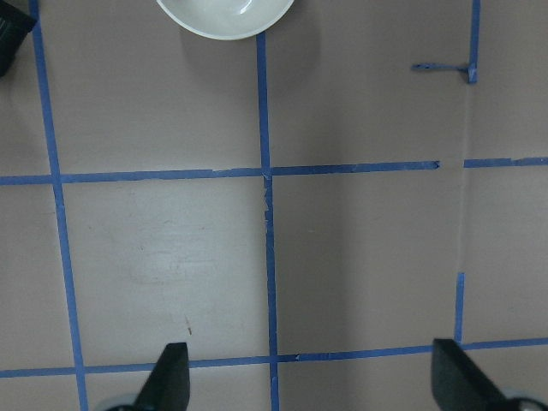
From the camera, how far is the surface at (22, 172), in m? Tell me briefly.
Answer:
The estimated depth of the surface at (22, 172) from the camera is 0.447 metres.
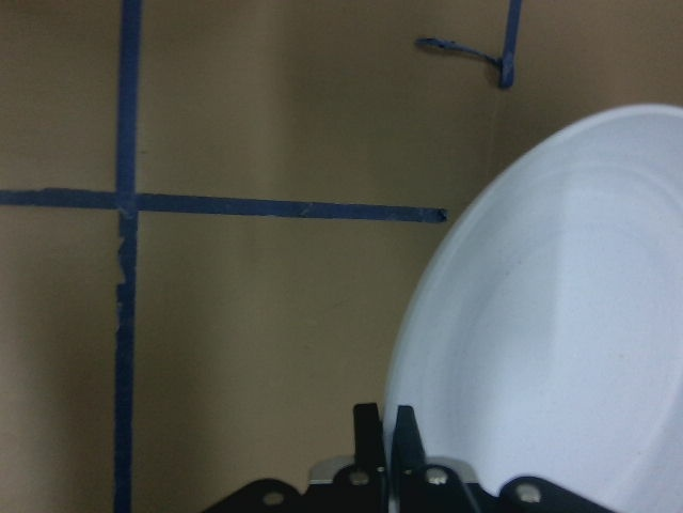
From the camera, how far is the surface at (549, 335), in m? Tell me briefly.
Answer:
The estimated depth of the surface at (549, 335) from the camera is 0.190 metres.
